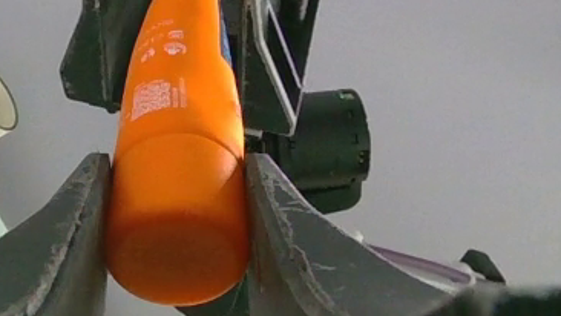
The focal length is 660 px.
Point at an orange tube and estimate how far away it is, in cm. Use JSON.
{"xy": [175, 217], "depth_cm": 12.4}
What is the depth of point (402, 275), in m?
0.079
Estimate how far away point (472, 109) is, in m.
0.784
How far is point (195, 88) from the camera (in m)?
0.153
